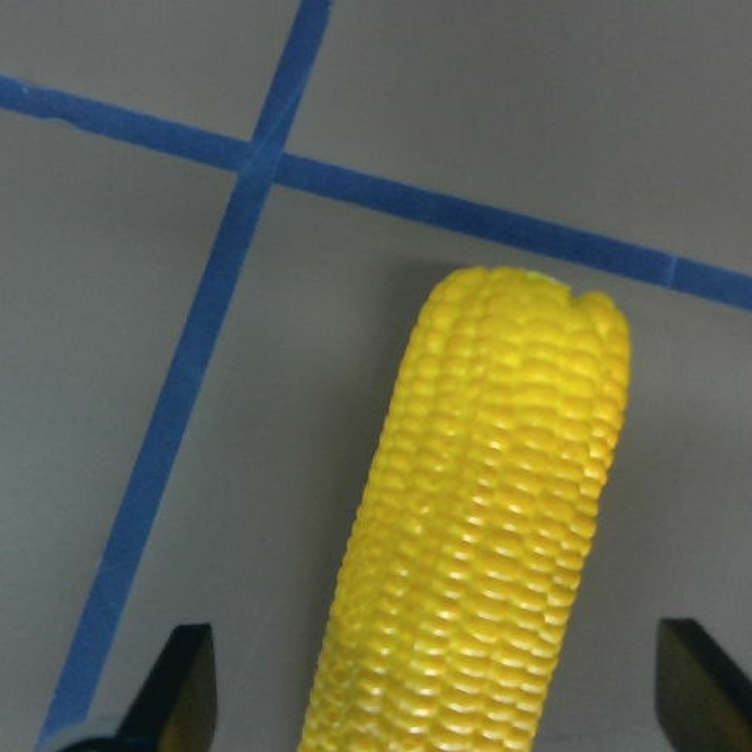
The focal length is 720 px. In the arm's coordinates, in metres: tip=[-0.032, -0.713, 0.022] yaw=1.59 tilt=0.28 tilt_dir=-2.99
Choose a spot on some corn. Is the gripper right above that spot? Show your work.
Corn: pixel (470, 541)
Going straight down, the gripper lands at: (428, 638)
Error right in the picture ≈ 0.008 m
Error up in the picture ≈ 0.023 m
Picture right, in the arm's axes = (cos(yaw), sin(yaw)) = (cos(1.59), sin(1.59)) = (-0.019, 1.000)
Picture up, in the arm's axes = (-sin(yaw), cos(yaw)) = (-1.000, -0.019)
Move = error right × picture right + error up × picture up = 0.008 × (-0.019, 1.000) + 0.023 × (-1.000, -0.019) = (-0.023, 0.008) m
New position = tip + move = (-0.032, -0.713) + (-0.023, 0.008) = (-0.055, -0.705) m
Distance to move = √((-0.023)² + 0.008²) = 0.024 m
Lined up (within 0.02 m)? 0.024 ≥ 0.02, so no
